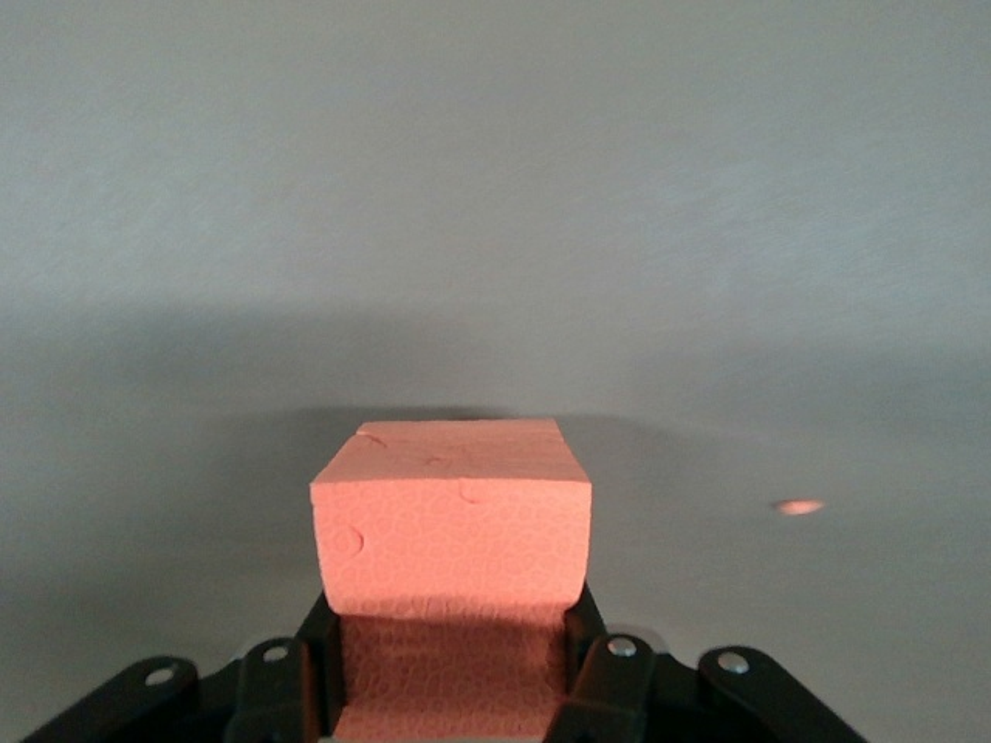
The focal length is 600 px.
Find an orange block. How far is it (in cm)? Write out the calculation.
Position in the image: (452, 525)
Endpoints: (324, 582), (584, 576)
Size in the image = sqrt((584 - 324)^2 + (582 - 576)^2) = 260 px
Actual size: about 5.6 cm
Depth = focal length * actual size / size in the image = 600 * 5.6 / 260 = 12.9 cm
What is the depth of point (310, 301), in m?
0.224
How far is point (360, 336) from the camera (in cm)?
22.6
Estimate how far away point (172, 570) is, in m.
0.239
